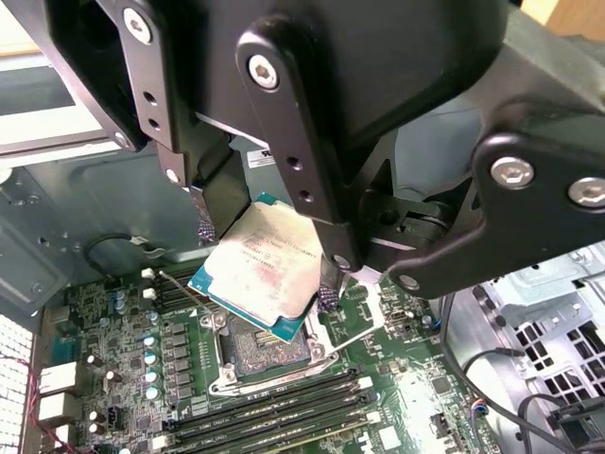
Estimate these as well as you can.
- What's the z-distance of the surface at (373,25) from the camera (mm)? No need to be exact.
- 54 millimeters
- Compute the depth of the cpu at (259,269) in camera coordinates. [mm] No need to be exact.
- 140 millimeters
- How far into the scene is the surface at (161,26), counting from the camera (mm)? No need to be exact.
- 64 millimeters
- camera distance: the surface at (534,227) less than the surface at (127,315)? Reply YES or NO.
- YES
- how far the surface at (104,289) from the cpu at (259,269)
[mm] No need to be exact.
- 249 millimeters
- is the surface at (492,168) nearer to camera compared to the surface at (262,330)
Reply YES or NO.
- YES
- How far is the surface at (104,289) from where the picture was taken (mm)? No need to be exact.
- 328 millimeters
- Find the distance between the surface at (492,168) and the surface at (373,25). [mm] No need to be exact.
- 30 millimeters
